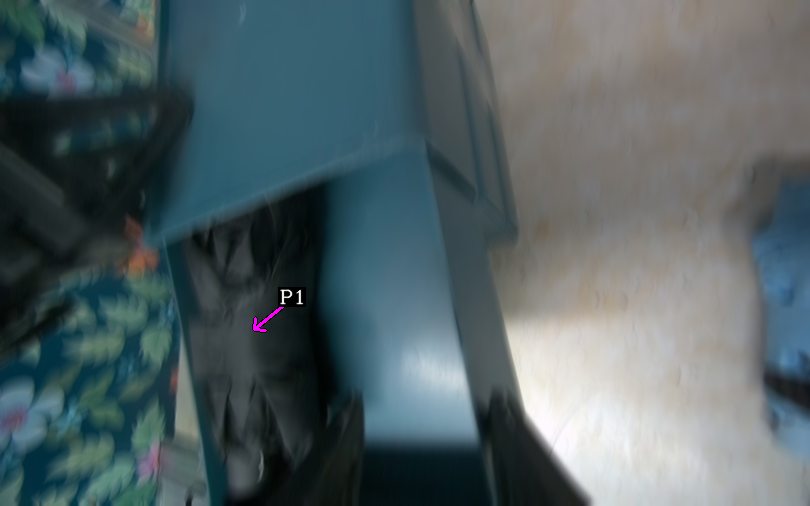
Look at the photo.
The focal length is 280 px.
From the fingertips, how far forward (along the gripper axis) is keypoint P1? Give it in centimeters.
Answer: Around 5.0 cm.
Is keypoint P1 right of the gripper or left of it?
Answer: Left.
